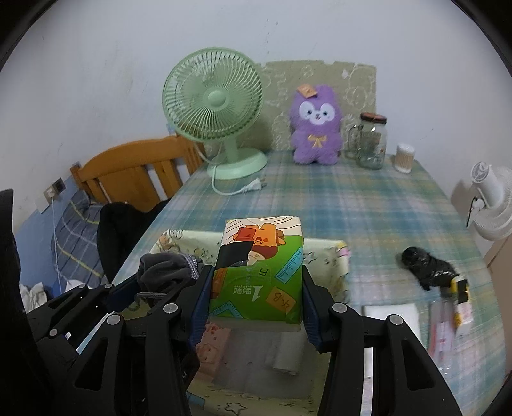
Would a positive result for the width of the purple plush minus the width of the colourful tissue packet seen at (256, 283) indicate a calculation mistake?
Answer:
no
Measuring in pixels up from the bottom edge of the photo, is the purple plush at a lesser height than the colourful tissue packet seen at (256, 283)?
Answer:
no
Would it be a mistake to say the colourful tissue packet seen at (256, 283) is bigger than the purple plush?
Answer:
yes
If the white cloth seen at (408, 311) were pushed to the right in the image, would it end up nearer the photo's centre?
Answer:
no
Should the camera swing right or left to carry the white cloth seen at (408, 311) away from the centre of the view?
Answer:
left
